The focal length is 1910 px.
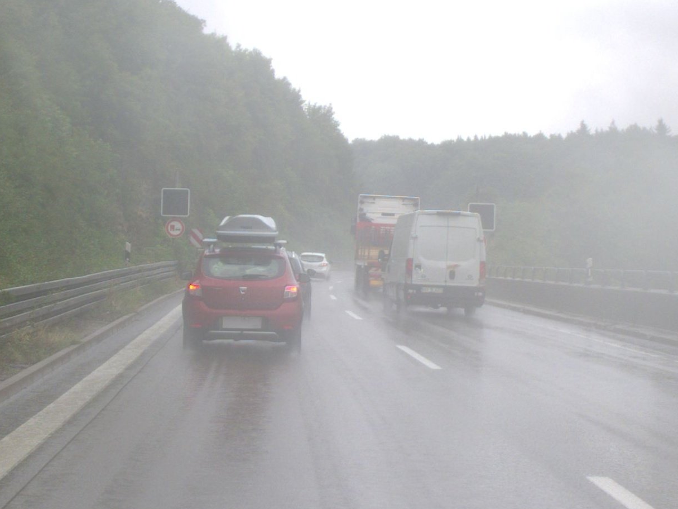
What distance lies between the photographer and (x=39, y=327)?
72.4 feet

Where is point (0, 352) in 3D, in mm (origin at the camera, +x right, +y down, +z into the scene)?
(-3704, 1059, 20891)

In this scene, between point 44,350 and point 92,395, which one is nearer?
point 92,395

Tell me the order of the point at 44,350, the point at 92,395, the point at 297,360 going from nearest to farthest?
the point at 92,395 → the point at 44,350 → the point at 297,360

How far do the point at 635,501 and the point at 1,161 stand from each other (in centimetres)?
2678

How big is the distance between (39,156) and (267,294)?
47.0 feet

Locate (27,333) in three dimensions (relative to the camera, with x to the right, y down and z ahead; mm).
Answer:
(-3607, 904, 22079)

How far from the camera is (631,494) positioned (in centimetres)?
1225

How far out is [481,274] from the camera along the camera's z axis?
45295 millimetres

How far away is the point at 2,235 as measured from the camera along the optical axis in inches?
1341

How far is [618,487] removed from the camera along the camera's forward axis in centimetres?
1249

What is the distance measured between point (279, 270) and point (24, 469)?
1401cm

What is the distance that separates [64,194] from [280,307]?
683 inches

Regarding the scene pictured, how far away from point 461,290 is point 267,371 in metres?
19.4

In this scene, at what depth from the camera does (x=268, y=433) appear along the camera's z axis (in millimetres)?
26173

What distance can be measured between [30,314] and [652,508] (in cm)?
1453

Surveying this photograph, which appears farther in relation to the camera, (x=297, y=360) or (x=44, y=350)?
(x=297, y=360)

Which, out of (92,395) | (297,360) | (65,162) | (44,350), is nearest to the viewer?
(92,395)

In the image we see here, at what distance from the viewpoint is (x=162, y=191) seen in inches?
2938

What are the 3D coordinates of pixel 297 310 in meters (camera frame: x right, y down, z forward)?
(-0.57, 0.76, 26.28)

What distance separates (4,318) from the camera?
2104 cm

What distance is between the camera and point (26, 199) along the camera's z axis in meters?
36.3
